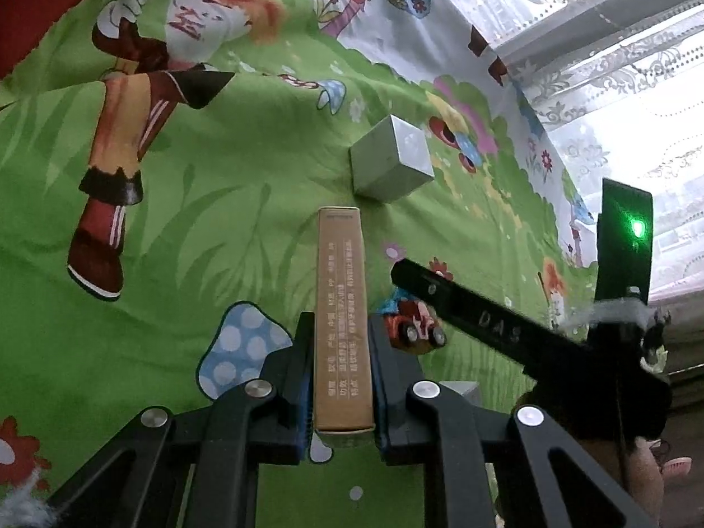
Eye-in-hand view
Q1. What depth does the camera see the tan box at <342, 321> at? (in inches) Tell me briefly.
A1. It's about 3.7 inches away.

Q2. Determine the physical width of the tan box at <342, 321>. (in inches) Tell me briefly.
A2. 0.6 inches, roughly.

